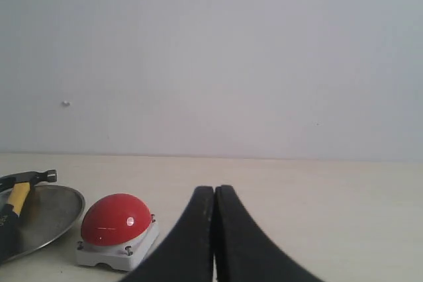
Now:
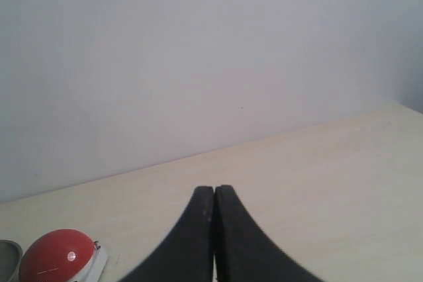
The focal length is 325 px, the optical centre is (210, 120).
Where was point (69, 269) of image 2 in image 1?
[126, 233]
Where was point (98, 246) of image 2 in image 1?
[154, 220]
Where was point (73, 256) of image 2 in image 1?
[132, 222]
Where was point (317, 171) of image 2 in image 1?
[387, 210]
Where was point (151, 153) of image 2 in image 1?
[214, 145]
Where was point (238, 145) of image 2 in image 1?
[303, 161]
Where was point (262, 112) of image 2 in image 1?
[338, 134]
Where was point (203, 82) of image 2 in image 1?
[284, 88]
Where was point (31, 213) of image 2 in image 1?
[97, 171]
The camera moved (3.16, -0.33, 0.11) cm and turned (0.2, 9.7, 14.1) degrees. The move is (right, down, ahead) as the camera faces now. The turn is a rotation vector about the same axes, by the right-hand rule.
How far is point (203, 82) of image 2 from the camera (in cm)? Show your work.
Same point in image 1: (284, 88)
Lens distortion: small
Without the rotation = (284, 88) rotated by (-0.2, -9.7, -14.1) degrees = (219, 80)
Shift in x = 219 - 203 = 16 px
Pixels from centre = 219 - 210 = 9 px
Depth = (focal length * move right - pixels from centre * move ahead) / shift = (325 * 3.16 - 9 * 0.11) / 16 = (1027 - 0.99) / 16 = 1026.01 / 16 = 64.1 cm
